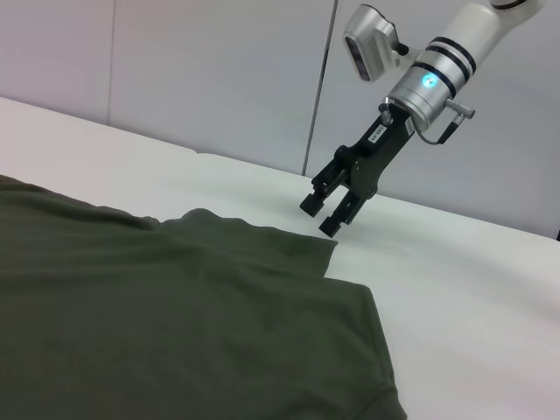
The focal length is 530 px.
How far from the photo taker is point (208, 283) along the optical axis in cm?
45.6

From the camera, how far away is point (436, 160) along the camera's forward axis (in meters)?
0.78

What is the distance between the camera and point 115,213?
0.55 metres

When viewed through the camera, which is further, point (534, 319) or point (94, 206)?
point (94, 206)

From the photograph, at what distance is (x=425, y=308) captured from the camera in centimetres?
48.5

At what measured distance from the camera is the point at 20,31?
94.8 centimetres

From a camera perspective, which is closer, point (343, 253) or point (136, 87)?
point (343, 253)

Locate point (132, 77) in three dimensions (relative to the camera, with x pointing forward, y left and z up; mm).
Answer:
(901, 238, 229)

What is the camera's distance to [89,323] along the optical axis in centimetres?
37.8

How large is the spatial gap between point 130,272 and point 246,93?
1.515ft

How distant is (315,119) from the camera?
81.7 cm

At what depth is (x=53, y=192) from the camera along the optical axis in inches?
23.07

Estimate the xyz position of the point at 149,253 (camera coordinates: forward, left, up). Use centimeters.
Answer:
(49.1, 11.5, -3.7)

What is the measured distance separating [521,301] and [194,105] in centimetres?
57.5

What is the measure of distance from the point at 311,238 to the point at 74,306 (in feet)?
0.86

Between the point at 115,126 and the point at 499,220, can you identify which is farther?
the point at 115,126

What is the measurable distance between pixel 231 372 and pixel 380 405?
9.8 cm
